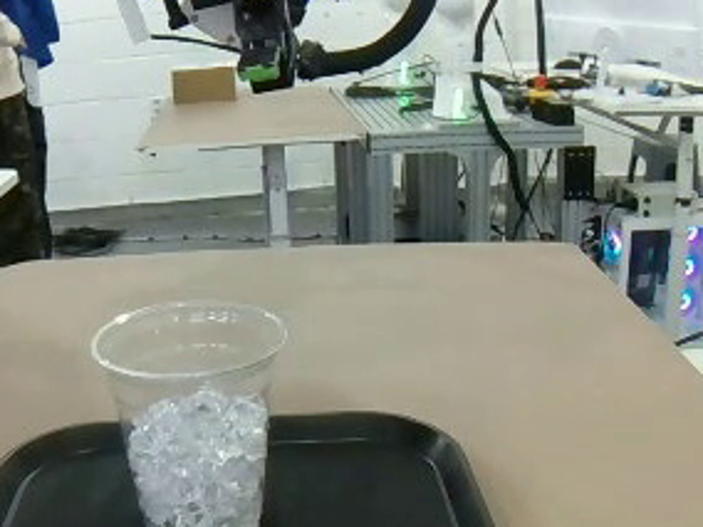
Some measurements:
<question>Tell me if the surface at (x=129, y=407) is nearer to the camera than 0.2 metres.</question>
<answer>No</answer>
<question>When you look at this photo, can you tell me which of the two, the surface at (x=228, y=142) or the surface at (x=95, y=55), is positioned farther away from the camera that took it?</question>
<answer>surface at (x=95, y=55)</answer>
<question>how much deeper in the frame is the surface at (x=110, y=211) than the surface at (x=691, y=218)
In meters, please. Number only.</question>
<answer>1.42</answer>
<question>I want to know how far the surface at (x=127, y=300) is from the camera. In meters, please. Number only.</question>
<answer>0.76</answer>
